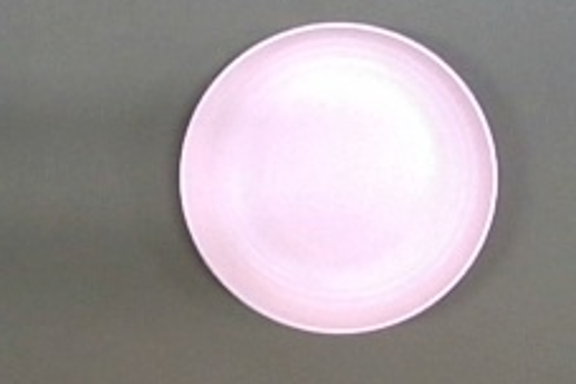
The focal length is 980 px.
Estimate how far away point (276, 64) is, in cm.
61.0
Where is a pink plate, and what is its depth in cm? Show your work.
Pixel: (337, 152)
Endpoints: (180, 178), (496, 178)
Apparent span = 496 − 180 = 316 px
True span ≈ 19.7 cm
Depth = focal length × true span / apparent span = 980 × 19.7 / 316 = 61.1 cm
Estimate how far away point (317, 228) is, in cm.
63.0
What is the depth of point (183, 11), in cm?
61.9
